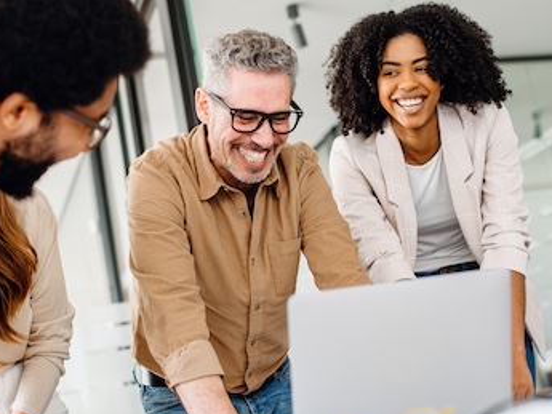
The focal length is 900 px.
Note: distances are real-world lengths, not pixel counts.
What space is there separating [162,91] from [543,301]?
187 cm

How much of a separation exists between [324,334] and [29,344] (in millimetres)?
1170

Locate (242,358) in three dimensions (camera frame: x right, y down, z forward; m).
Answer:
(-0.07, 0.33, 1.93)

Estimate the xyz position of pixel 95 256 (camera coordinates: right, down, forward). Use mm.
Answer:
(-1081, 298, 5382)

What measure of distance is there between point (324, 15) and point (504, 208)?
1860mm

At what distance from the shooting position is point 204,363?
1.60m

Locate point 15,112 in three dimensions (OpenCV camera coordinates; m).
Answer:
(-0.35, -0.13, 1.21)

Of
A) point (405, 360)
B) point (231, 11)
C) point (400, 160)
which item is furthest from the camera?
point (231, 11)

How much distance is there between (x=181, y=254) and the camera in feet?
5.79

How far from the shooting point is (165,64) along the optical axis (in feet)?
12.7

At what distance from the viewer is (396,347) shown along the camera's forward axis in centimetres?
104

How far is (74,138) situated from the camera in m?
1.28

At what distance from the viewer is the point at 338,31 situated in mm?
3729

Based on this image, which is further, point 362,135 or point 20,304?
point 362,135

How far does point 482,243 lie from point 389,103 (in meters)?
0.41

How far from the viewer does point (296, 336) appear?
1.01m

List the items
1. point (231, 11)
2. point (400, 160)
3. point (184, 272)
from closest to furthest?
point (184, 272)
point (400, 160)
point (231, 11)

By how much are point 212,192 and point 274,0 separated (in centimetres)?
202

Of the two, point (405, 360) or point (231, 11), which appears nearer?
point (405, 360)

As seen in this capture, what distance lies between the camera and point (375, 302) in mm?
1032

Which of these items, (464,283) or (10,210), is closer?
(464,283)

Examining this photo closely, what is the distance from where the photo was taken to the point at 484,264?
208 cm

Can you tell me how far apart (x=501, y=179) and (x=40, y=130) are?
1.26 m
